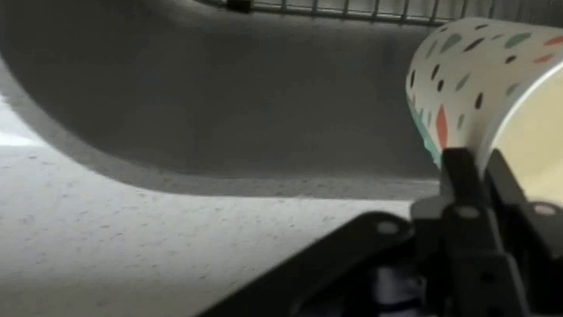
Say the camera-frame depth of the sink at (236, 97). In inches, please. 16.9 inches
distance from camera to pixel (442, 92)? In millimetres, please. 192 millimetres
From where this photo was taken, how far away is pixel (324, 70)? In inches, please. 18.4 inches
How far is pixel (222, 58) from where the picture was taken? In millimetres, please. 467 millimetres
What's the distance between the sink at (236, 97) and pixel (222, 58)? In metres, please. 0.053 metres
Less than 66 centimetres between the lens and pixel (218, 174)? Yes
